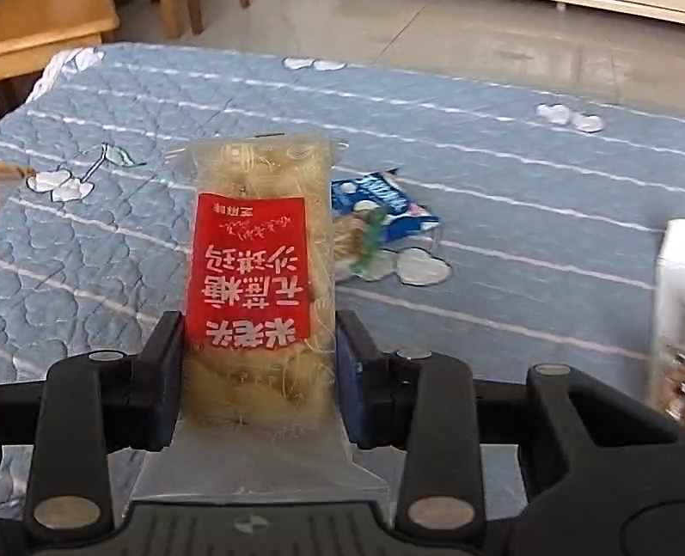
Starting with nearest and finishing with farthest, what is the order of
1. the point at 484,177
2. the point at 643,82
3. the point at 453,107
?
the point at 484,177 < the point at 453,107 < the point at 643,82

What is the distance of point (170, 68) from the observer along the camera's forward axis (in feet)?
1.969

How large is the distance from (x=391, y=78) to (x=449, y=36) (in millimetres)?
1676

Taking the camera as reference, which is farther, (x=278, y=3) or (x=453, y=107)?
(x=278, y=3)

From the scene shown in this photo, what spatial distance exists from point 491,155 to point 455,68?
4.926 feet

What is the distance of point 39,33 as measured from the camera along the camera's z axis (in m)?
0.934

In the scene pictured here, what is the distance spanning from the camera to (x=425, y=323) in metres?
0.334

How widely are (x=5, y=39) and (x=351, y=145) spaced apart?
78.2 centimetres

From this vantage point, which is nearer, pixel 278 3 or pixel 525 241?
pixel 525 241

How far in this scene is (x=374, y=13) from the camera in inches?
88.91

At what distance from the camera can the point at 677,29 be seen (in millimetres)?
2282

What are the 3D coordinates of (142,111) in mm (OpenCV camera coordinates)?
(-171, -141, 524)

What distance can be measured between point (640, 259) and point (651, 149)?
16.0 centimetres

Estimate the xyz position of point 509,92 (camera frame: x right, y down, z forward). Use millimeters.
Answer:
(155, -163, 561)

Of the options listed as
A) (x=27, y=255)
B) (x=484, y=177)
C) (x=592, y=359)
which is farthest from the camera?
(x=484, y=177)

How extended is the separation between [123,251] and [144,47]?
1.214 ft

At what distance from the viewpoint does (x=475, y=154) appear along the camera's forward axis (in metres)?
0.473

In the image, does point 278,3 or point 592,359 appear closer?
point 592,359

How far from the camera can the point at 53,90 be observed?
0.568 metres

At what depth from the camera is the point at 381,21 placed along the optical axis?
2185mm

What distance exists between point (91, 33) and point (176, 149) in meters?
0.639

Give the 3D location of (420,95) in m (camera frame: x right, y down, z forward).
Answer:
(0.071, -0.158, 0.555)

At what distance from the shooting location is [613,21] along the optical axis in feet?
7.569
